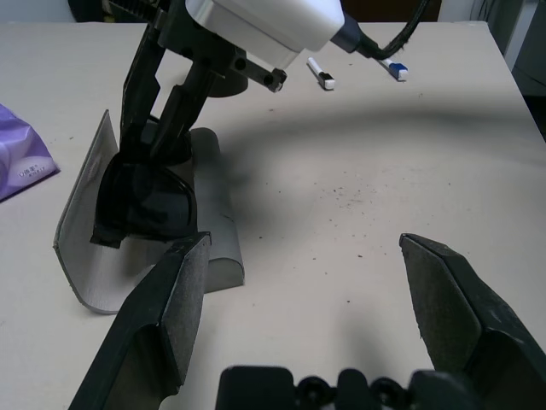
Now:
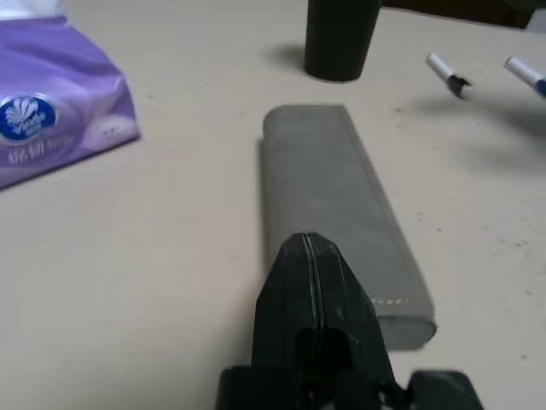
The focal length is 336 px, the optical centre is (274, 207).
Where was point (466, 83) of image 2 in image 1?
[329, 77]
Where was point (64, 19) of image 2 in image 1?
out of view
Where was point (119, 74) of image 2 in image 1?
[28, 125]
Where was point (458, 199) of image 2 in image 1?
[301, 168]
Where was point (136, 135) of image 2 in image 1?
[55, 169]
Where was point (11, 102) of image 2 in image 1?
out of view
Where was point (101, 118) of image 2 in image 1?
[19, 161]
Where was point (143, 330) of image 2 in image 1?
[56, 295]
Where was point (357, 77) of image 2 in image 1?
[245, 89]
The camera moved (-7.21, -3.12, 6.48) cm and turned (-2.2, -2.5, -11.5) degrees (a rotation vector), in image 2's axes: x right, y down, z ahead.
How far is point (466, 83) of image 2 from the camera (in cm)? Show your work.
Same point in image 1: (329, 77)
Lens distortion: small
With the camera's turn undone = (329, 77) rotated by (2.2, 2.5, 11.5) degrees = (372, 76)
Parallax in x = 372 - 466 = -94 px
Pixels from centre = 372 - 274 = 98 px
Depth = (focal length * move right - pixels from centre * move ahead) / parallax = (336 * (-7.21) - 98 * 6.48) / (-94) = (-2422.56 - 635.04) / (-94) = -3057.6 / (-94) = 32.5 cm
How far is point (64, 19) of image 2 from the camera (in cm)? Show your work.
Same point in image 1: out of view, so can't triangulate
Depth ≈ 19.9 cm
